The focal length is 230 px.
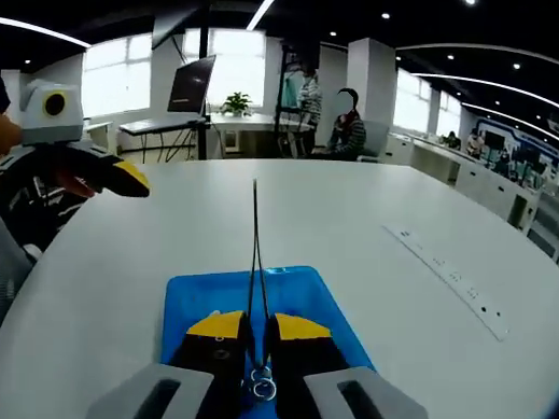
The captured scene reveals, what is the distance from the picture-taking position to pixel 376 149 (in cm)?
199.1

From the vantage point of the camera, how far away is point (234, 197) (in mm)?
434

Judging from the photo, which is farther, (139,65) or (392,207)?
(139,65)

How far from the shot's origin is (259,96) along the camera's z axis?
399.7 cm

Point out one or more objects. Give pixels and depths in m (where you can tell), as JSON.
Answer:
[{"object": "container", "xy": [185, 309], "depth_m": 0.161}, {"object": "small ring", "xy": [262, 385]}, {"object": "table", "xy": [346, 207], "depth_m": 0.442}]

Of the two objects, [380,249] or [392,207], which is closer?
[380,249]

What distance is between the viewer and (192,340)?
0.235ft

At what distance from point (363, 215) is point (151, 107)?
4453 mm

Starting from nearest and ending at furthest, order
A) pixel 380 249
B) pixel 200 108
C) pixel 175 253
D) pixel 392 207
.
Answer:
1. pixel 175 253
2. pixel 380 249
3. pixel 392 207
4. pixel 200 108

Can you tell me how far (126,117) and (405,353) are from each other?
15.868 ft

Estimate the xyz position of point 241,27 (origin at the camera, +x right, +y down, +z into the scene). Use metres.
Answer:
(-0.633, -3.490, 3.283)

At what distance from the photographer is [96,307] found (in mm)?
159

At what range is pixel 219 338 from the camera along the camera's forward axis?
0.250ft

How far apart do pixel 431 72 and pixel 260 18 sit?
13.296ft

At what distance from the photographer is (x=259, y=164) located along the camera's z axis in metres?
0.668

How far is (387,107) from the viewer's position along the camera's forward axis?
3.687m

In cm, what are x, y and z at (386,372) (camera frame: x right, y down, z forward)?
(9.5, 13.8, 14.2)

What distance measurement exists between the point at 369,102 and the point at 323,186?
3.868 m
